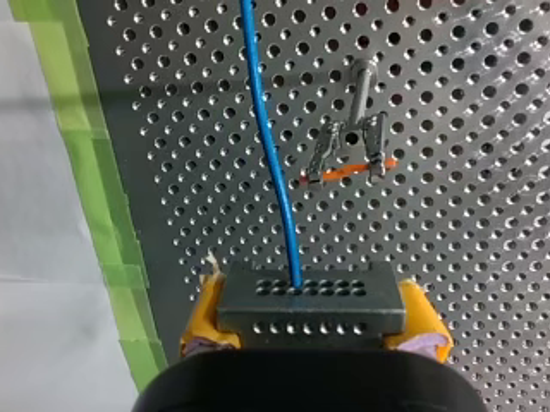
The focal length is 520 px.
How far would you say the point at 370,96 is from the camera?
1.170 ft

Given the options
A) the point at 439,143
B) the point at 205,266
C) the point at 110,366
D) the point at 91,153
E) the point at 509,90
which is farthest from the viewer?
the point at 110,366

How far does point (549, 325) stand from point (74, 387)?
0.484 m

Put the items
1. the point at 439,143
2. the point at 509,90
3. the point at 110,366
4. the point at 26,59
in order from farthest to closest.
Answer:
the point at 110,366 > the point at 26,59 > the point at 439,143 > the point at 509,90

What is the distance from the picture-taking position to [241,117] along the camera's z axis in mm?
381

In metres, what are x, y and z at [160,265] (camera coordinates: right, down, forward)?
(-0.101, 0.053, 0.465)

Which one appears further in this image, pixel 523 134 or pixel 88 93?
pixel 88 93

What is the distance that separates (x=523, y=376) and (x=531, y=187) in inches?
7.45

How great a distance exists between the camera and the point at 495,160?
35.9 centimetres

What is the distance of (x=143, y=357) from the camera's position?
0.528 m

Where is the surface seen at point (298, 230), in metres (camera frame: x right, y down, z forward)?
(0.019, 0.020, 0.420)

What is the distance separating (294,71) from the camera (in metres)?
0.358

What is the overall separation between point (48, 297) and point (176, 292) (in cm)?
13.8

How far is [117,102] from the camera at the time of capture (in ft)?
1.300

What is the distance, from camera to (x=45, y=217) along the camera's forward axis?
0.470 m

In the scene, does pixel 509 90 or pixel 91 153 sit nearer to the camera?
pixel 509 90

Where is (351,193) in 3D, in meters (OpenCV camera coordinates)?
(0.058, -0.010, 0.392)

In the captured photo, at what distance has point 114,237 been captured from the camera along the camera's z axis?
1.511 ft

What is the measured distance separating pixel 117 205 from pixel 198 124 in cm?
10.9

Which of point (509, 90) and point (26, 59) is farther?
point (26, 59)

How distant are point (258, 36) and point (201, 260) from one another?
19.6cm

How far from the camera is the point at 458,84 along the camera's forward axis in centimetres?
33.9

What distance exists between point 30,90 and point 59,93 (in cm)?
2.5
